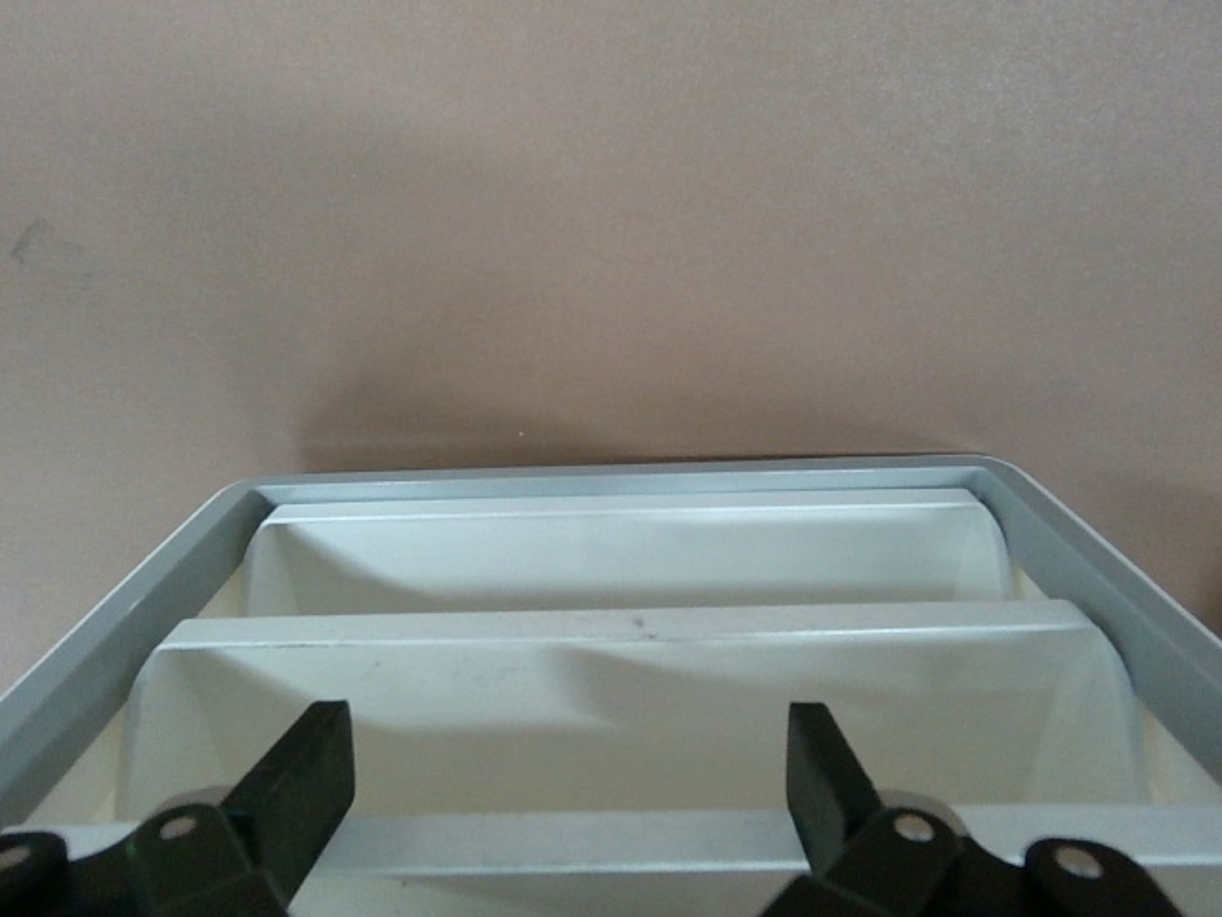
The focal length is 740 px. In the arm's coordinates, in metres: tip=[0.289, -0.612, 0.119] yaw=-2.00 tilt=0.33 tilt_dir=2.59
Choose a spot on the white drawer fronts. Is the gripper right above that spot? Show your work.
White drawer fronts: pixel (631, 669)
Spot straight below the gripper: (570, 746)
Gap right in the image ≈ 0.013 m
Gap up in the image ≈ -0.005 m, after correcting for the viewing angle (in raw pixels, the point is above the landing spot)
Image right, in the arm's axes = (cos(yaw), sin(yaw)) = (cos(-2.00), sin(-2.00)) = (-0.416, -0.909)
Image up, in the arm's axes = (-sin(yaw), cos(yaw)) = (0.909, -0.416)
Move = gap right × image right + gap up × image up = 0.013 × (-0.416, -0.909) + (-0.005) × (0.909, -0.416) = (-0.010, -0.010) m
New position = tip + move = (0.289, -0.612) + (-0.010, -0.010) = (0.279, -0.622) m
Length of the move = √((-0.010)² + (-0.010)²) = 0.014 m
Lined up (within 0.02 m)? 0.014 < 0.02, so yes
